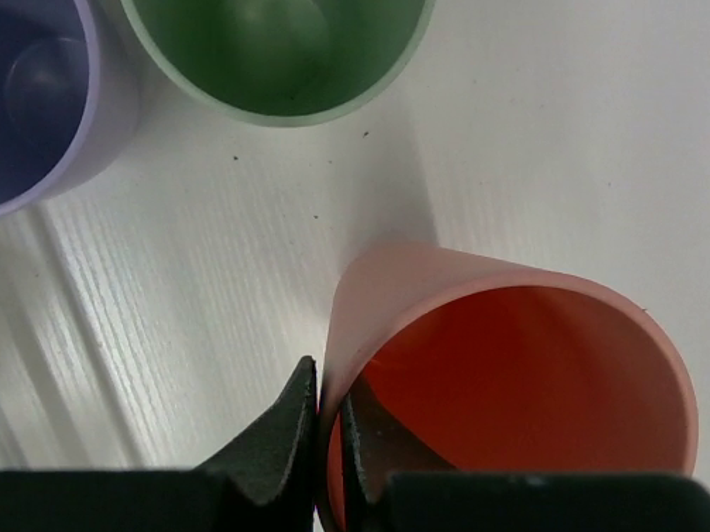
The camera sees pixel (634, 294) at a depth of 29 cm.
Looking through the camera, pixel (621, 48) is about 26 cm away.
The distance from the camera to pixel (563, 347) exceeds that to pixel (665, 422) by 4 cm.
